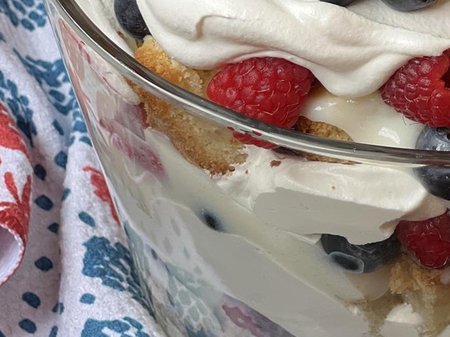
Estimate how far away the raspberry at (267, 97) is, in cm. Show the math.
Edge pixels: (210, 80), (300, 113)
Physical size ≈ 2.0 cm
Apparent size = √((300 − 210)² + (113 − 80)²) = 96 px
Focal length ≈ 1280 px
Distance = focal length × physical size / apparent size = 1280 × 2.0 / 96 = 26.7 cm
